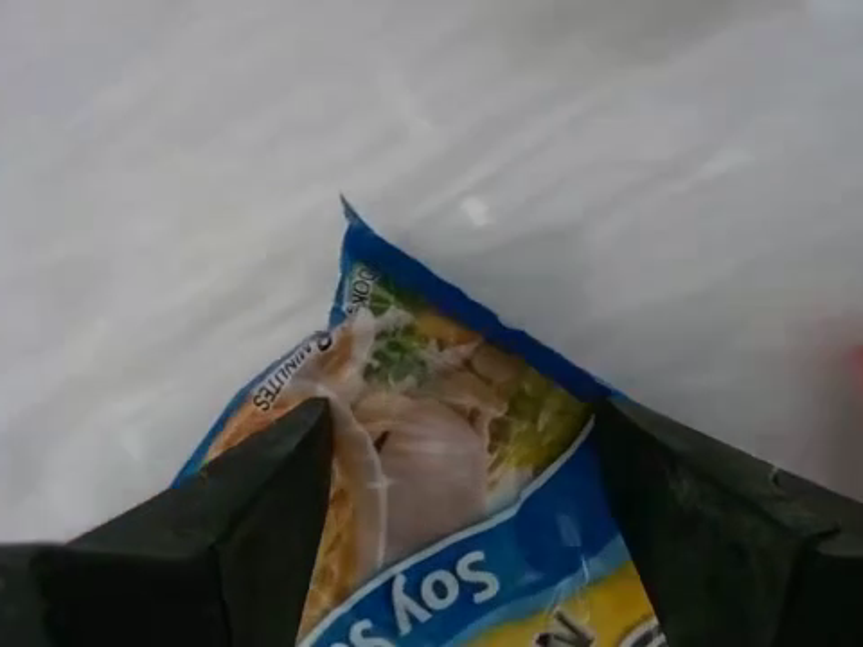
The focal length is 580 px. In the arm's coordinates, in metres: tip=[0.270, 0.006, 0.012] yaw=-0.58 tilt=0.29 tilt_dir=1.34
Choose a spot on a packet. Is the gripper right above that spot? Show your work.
Packet: pixel (475, 558)
Going straight down, the gripper lands at: (468, 430)
Gap right in the picture ≈ 0.001 m
Gap up in the picture ≈ -0.023 m
Picture right, in the arm's axes = (cos(yaw), sin(yaw)) = (cos(-0.58), sin(-0.58)) = (0.836, -0.548)
Picture up, in the arm's axes = (-sin(yaw), cos(yaw)) = (0.548, 0.836)
Move = gap right · picture right + gap up · picture up = 0.001 · (0.836, -0.548) + (-0.023) · (0.548, 0.836) = (-0.012, -0.020) m
Target = tip + move = (0.270, 0.006) + (-0.012, -0.020) = (0.258, -0.014) m
Length of the move = √((-0.012)² + (-0.020)²) = 0.023 m
Lined up (within 0.02 m)? 0.023 ≥ 0.02, so no
